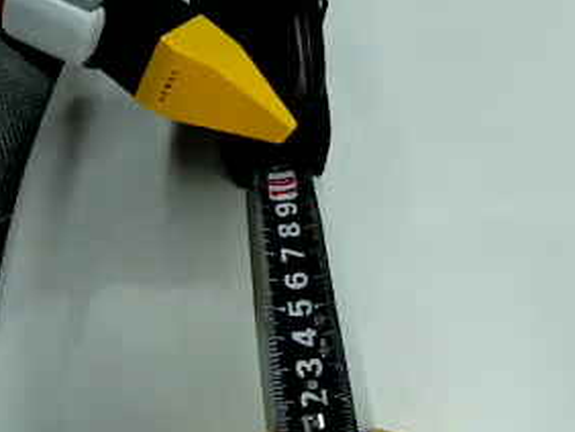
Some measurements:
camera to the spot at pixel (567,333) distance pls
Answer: About 13.2 centimeters.
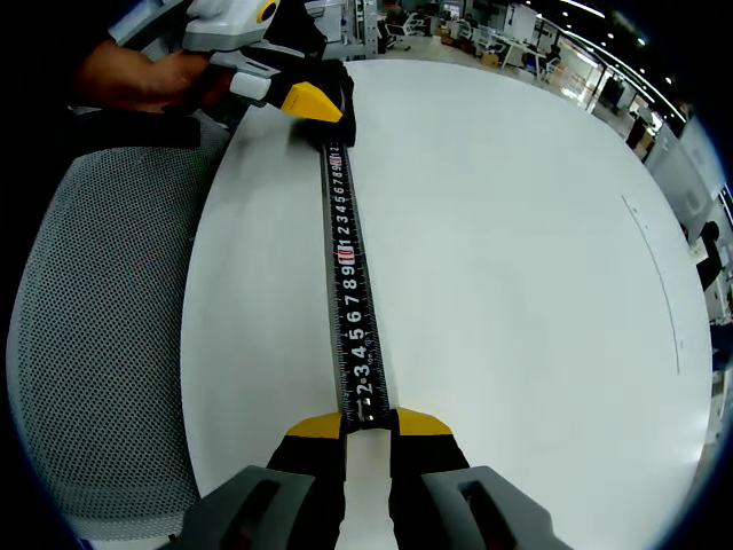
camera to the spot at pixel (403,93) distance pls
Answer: About 24.6 centimeters.
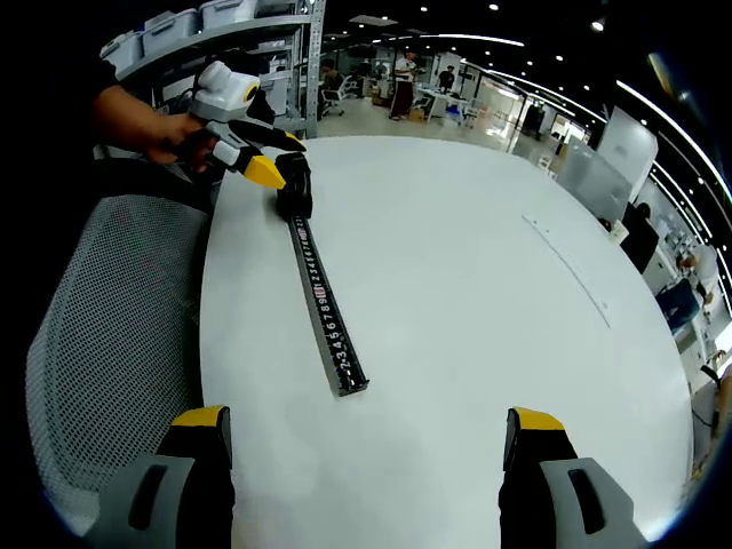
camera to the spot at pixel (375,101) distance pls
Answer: About 386.3 centimeters.
